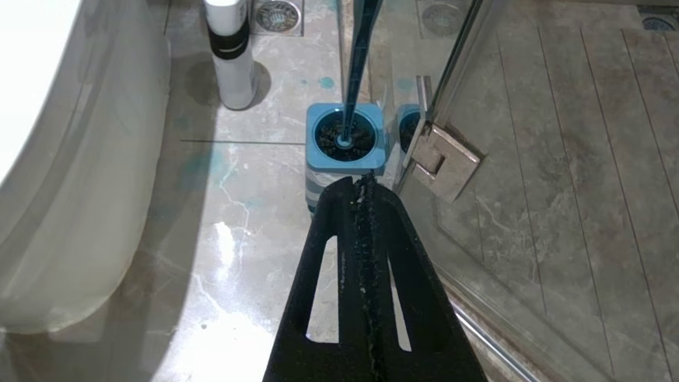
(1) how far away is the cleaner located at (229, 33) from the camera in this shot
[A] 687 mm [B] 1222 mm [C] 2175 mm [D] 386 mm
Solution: [A]
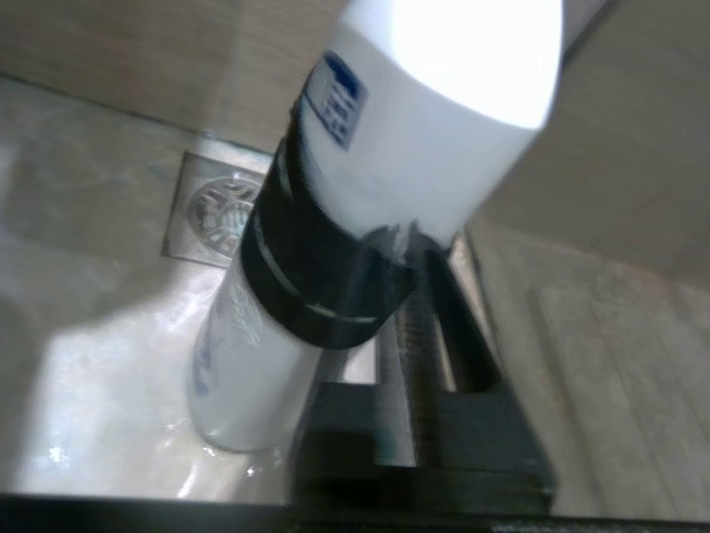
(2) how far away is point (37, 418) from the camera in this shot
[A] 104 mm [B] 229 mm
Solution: [B]
